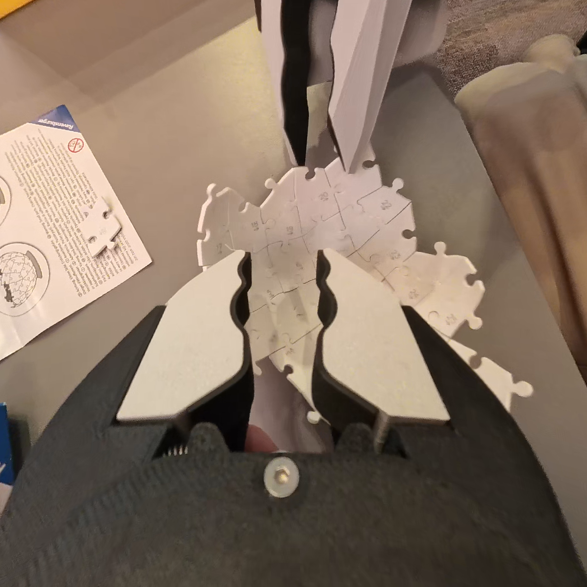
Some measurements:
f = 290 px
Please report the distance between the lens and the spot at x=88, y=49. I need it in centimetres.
20.9 cm.
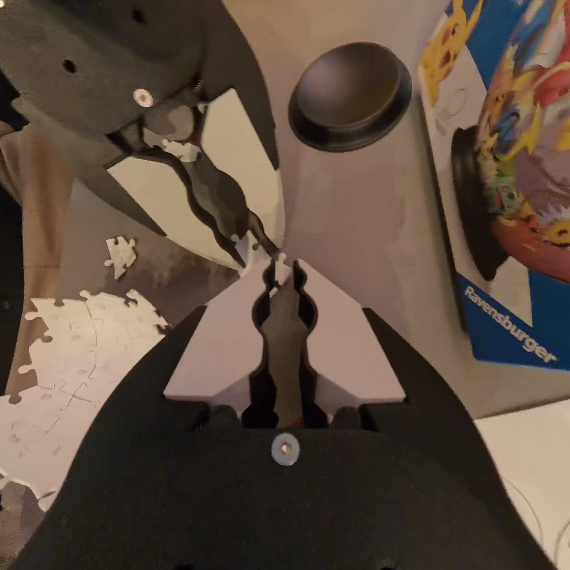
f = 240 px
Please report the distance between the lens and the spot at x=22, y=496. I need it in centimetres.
21.2 cm.
